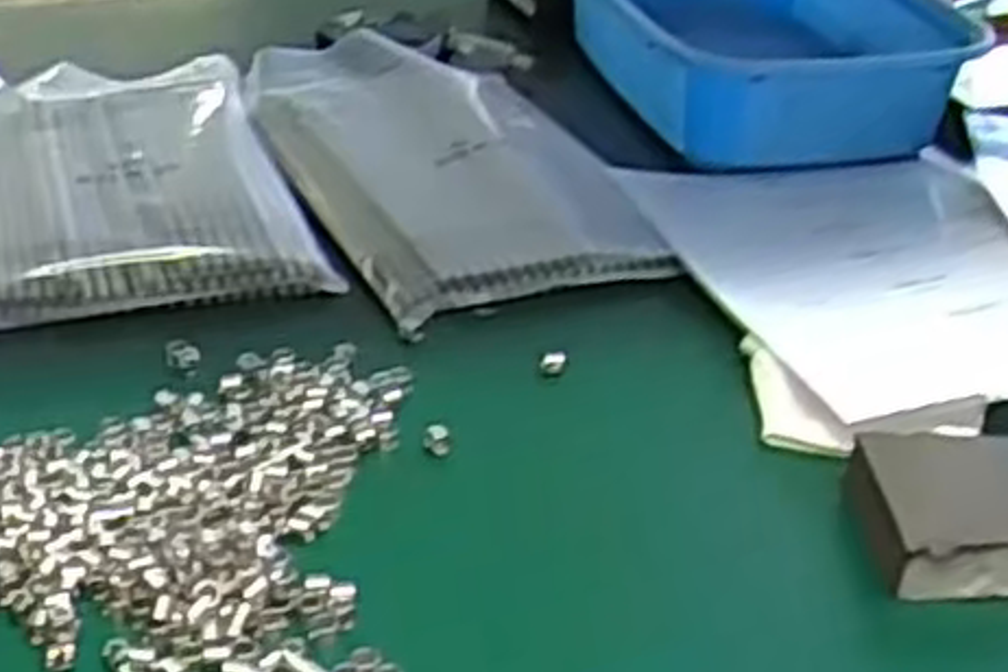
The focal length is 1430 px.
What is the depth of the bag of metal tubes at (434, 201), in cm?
83.1
